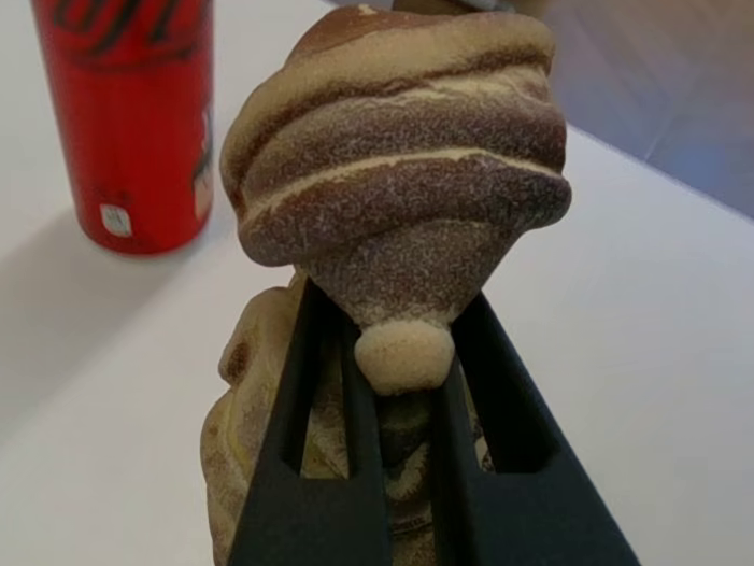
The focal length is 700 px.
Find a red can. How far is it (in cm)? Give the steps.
Pixel: (129, 78)
Endpoints: (46, 76), (211, 74)
Size in the image = √((211 - 46)² + (76 - 74)²) = 165 px
True size ≈ 5.2 cm
Depth = focal length · true size / size in the image = 700 · 5.2 / 165 = 22.1 cm
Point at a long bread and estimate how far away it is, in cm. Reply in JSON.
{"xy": [395, 174], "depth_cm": 8.9}
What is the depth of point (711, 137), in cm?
156.1
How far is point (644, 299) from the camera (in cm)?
31.5
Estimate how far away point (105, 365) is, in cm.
24.9
